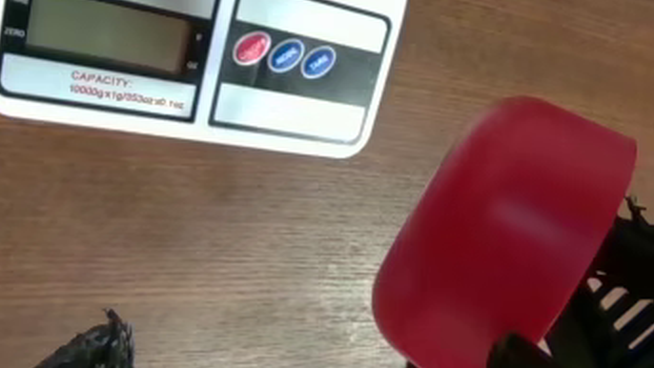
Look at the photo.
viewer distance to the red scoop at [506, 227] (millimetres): 113
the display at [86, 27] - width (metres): 0.019
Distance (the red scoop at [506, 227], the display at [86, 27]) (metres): 0.155
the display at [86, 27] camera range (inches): 8.1
